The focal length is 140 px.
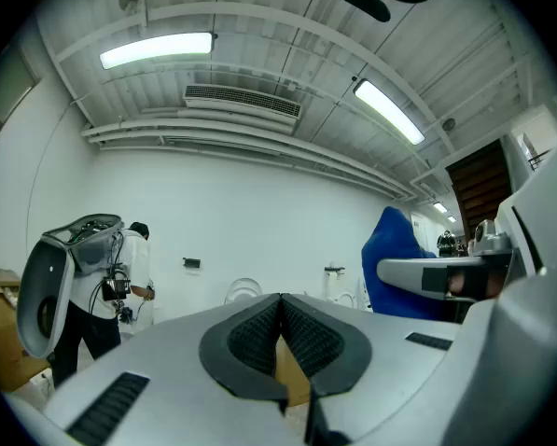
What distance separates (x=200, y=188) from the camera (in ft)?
5.781

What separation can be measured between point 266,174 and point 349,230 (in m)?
1.670

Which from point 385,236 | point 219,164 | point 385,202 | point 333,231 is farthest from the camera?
point 385,202

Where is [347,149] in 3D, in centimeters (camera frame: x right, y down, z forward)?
(124.7, -133.6, 224.8)

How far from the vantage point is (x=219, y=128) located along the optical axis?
58.56 inches

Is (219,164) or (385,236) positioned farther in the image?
(219,164)

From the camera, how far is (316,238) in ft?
6.715

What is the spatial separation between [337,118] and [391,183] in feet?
5.752

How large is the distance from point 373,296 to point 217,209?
1883 mm

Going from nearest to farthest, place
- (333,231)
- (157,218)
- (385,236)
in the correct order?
(385,236) → (157,218) → (333,231)

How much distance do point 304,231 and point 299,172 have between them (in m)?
1.037

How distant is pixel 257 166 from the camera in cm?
211.1

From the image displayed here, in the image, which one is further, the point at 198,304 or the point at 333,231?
the point at 333,231

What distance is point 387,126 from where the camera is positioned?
4.775 feet

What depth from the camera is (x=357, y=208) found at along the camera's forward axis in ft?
8.188

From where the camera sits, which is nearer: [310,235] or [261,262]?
[261,262]

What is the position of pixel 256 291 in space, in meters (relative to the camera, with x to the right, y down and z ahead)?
(-0.226, 0.692, 1.319)

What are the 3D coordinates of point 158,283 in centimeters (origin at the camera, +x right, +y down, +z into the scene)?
(-143.7, 71.1, 129.4)

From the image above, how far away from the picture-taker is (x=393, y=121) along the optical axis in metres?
1.304

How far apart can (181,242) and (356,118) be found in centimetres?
288.6

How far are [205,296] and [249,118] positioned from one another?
87.24 inches

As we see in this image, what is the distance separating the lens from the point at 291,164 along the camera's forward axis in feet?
7.065

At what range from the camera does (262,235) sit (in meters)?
1.829
